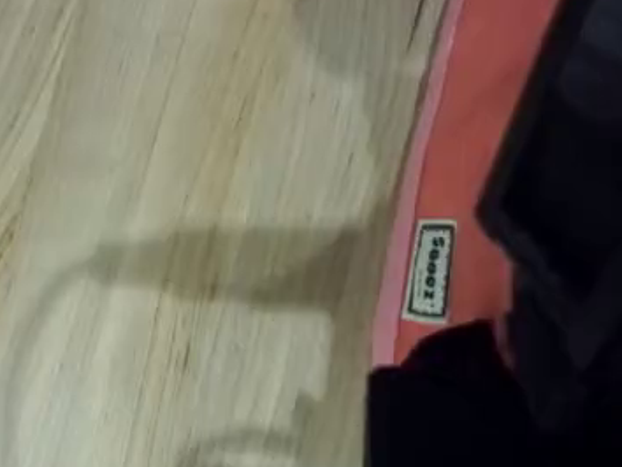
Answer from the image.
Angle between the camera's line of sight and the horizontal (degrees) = 82 degrees
